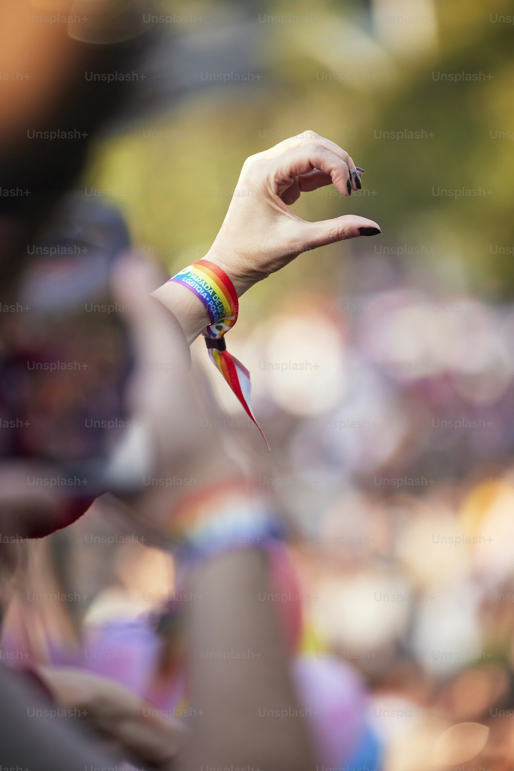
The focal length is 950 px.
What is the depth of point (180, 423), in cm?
71.2
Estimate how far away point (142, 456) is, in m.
0.70
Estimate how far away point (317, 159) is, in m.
0.74
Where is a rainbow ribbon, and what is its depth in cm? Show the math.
Location: (219, 325)
Edge pixels: (199, 260), (268, 448)
Size in the image = sqrt((268 - 199)^2 + (448 - 260)^2) = 200 px
Physical size ≈ 17.0 cm
Distance = focal length * physical size / size in the image = 950 * 17.0 / 200 = 80.8 cm
